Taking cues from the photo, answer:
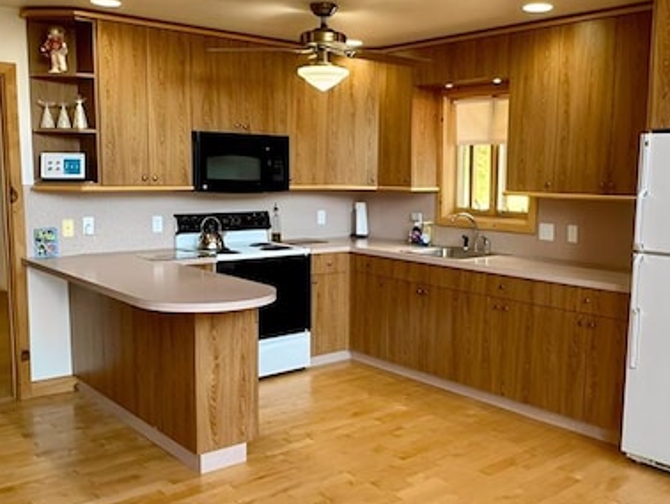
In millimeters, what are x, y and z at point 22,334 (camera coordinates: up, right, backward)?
(-519, -1946, -4496)

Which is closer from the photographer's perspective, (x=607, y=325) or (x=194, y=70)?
(x=607, y=325)

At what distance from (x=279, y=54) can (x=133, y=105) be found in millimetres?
1228

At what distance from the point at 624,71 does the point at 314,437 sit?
2.66m

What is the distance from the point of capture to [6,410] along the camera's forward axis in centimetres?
432

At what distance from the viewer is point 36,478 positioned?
3.38 meters

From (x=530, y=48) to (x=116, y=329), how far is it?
302 centimetres

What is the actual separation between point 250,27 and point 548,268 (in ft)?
8.22

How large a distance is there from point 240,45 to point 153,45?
0.63m

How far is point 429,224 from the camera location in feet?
17.4

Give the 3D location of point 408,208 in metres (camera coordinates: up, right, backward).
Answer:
(0.36, 0.61, -5.58)

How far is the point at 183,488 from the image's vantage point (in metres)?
3.22

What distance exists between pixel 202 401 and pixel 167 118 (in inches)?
82.8

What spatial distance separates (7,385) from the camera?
4787 millimetres

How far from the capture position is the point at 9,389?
4.70 m

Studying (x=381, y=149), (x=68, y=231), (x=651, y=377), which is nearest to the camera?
(x=651, y=377)

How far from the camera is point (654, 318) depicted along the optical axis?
10.4 feet

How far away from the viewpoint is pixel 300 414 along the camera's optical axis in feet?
13.6

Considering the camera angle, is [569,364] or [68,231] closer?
[569,364]

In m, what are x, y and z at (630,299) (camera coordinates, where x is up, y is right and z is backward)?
(-0.24, 1.52, -3.38)

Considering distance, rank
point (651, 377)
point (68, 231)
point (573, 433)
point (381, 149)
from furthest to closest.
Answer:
point (381, 149) → point (68, 231) → point (573, 433) → point (651, 377)

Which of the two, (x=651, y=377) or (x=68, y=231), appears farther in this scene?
(x=68, y=231)

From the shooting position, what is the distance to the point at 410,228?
5.54 m
